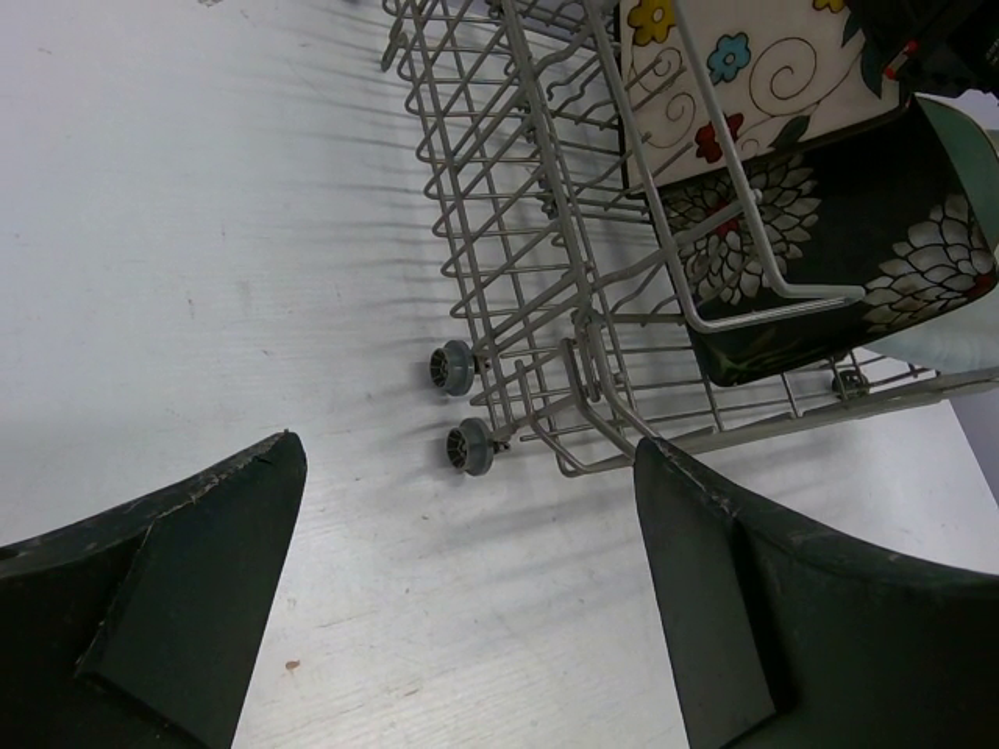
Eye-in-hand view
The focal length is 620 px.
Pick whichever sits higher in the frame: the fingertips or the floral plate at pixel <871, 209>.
The floral plate at pixel <871, 209>.
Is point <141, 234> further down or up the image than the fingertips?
Up.
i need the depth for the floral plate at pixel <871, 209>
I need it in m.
0.425 metres.
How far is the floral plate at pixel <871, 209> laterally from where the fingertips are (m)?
0.272 metres right.
